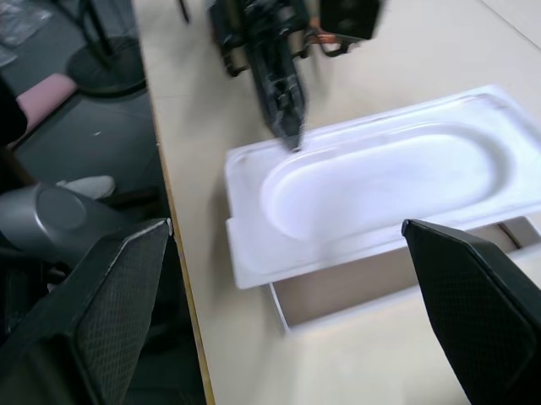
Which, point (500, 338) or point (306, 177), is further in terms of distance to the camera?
point (306, 177)

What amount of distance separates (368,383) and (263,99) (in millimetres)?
168

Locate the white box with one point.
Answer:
[338,299]

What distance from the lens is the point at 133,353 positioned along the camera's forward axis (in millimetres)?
73

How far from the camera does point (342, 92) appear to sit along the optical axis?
0.297 meters

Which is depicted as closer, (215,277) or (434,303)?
(434,303)

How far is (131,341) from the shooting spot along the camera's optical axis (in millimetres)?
71

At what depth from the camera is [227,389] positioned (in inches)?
7.12

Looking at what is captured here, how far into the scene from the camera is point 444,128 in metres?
0.186

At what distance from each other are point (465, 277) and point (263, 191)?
124 mm

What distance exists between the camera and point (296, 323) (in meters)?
0.193

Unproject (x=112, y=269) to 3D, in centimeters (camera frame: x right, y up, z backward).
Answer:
(-3.0, -1.3, -6.5)

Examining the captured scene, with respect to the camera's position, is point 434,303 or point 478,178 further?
point 478,178

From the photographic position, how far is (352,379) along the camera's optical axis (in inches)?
6.95

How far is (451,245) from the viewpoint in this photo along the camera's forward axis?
77 mm

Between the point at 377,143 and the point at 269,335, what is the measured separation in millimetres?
127

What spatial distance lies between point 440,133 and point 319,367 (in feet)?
0.484

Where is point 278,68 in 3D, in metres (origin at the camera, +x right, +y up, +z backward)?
(0.007, 0.079, -0.200)
